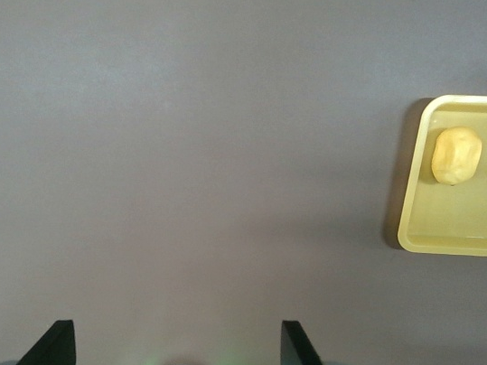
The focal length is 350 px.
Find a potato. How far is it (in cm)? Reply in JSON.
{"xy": [457, 155], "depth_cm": 54.8}
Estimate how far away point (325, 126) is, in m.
0.58
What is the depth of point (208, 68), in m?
0.57
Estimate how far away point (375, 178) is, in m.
0.60
